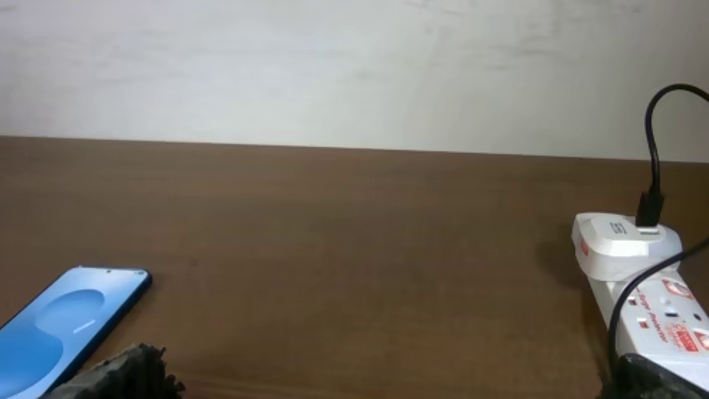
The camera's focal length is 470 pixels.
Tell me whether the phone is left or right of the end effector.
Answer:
Left
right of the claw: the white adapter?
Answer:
Yes
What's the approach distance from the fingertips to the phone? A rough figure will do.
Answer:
Around 16 centimetres
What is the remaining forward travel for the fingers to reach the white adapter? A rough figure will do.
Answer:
Around 17 centimetres
